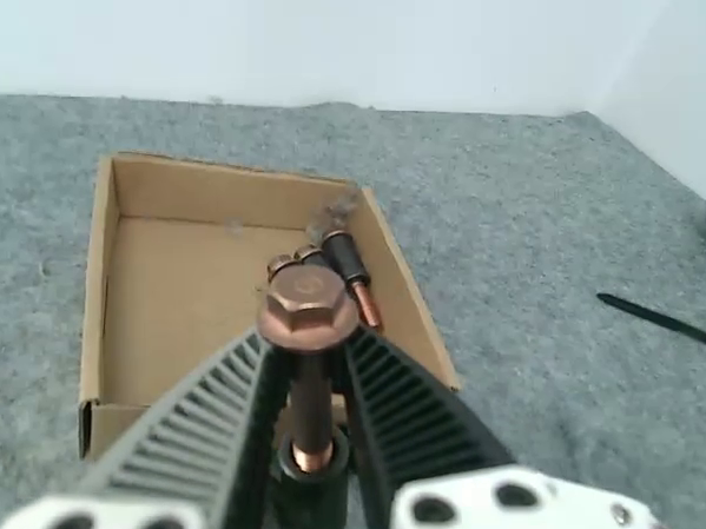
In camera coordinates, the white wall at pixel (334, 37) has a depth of 44.6cm.
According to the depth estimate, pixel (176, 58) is 39.6cm from the camera.
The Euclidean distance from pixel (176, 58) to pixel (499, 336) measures 30.4cm.
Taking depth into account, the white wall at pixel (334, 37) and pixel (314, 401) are 38.8cm apart.
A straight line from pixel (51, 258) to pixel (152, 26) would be 19.0cm long.
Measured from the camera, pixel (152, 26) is 37.4cm away.
